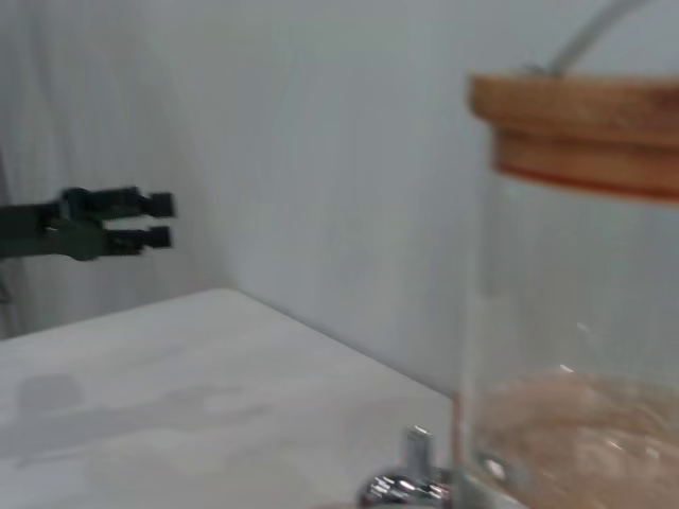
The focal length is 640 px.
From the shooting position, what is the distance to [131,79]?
39.97 inches

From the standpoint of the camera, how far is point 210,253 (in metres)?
0.953

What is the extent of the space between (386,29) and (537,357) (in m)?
0.326

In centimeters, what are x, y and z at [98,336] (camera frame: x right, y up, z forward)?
(-29.5, -9.6, 76.9)

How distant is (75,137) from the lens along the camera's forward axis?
1235 mm

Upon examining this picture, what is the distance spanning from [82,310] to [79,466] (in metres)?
0.959

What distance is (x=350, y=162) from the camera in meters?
0.680

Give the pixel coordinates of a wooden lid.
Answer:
(577,133)

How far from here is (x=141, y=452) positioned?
55.2cm

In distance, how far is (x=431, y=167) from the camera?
598 millimetres

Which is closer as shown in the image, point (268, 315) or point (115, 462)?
point (115, 462)

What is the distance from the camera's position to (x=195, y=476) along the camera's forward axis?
20.53 inches

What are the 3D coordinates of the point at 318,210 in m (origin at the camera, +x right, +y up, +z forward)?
(-0.032, 0.053, 0.738)

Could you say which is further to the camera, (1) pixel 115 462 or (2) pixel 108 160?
(2) pixel 108 160

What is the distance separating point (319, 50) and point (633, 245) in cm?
37.9

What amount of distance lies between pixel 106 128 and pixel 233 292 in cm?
42.7

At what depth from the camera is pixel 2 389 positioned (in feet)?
2.126
